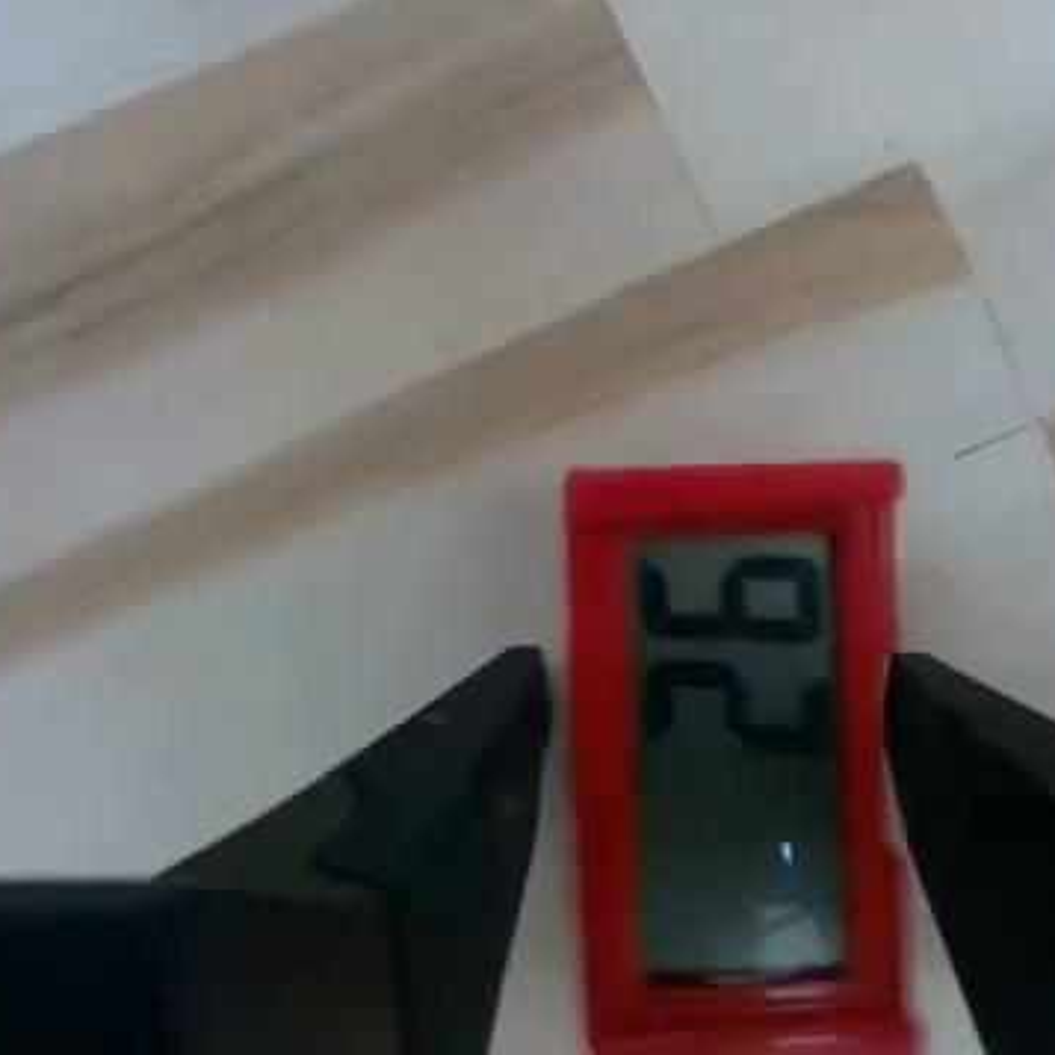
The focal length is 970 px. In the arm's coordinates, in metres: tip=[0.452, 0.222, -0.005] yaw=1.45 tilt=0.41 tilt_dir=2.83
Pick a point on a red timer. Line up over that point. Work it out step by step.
Red timer: at (731, 557)
Going straight down, the gripper lands at: (717, 694)
Gap right in the picture ~ 0.001 m
Gap up in the picture ~ 0.015 m
Picture right, in the arm's axes = (cos(yaw), sin(yaw)) = (cos(1.45), sin(1.45)) = (0.121, 0.993)
Picture up, in the arm's axes = (-sin(yaw), cos(yaw)) = (-0.993, 0.121)
Move = gap right * picture right + gap up * picture up = 0.001 * (0.121, 0.993) + 0.015 * (-0.993, 0.121) = (-0.015, 0.003) m
Goal = tip + move = (0.452, 0.222) + (-0.015, 0.003) = (0.437, 0.225) m
Distance to move = sqrt((-0.015)**2 + 0.003**2) = 0.015 m
Lined up to begin with (within 0.02 m)? 0.015 < 0.02, so yes
